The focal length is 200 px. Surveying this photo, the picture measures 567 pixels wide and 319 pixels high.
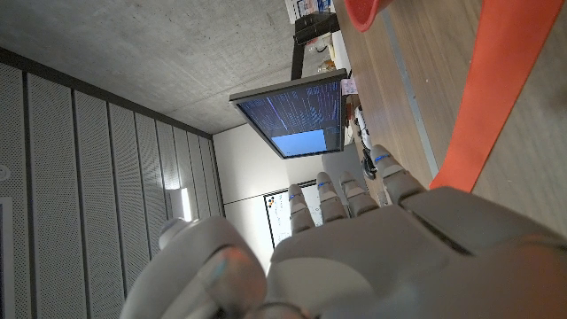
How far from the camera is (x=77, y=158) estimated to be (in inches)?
45.53

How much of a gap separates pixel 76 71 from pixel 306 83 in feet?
4.961

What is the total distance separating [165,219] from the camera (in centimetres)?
164.3

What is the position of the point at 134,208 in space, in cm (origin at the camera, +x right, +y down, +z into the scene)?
(-108.2, 26.1, 141.5)

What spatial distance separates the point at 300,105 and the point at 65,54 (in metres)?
1.375

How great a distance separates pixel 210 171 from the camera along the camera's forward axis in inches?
94.88

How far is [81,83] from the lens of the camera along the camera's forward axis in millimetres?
1265

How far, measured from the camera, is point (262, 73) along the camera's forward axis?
5.469 ft

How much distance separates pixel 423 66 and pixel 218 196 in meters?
2.469

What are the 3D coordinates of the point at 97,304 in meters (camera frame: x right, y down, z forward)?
(-1.033, 0.688, 1.088)

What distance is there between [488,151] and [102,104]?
6.318 feet

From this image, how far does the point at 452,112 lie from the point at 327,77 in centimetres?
42.9

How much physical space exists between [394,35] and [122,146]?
5.843 ft

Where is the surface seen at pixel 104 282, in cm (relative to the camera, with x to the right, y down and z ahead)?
(-104.6, 60.5, 114.4)

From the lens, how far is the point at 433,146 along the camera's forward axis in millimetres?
225

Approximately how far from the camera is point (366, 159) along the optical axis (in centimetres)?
87.0

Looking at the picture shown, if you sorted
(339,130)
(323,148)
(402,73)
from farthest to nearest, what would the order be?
(323,148), (339,130), (402,73)

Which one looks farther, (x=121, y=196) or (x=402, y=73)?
(x=121, y=196)

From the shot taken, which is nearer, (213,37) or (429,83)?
(429,83)

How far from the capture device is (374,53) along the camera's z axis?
335 mm

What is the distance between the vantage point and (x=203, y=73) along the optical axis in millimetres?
1491

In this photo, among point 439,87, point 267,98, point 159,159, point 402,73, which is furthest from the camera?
point 159,159

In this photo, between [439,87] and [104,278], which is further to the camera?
[104,278]
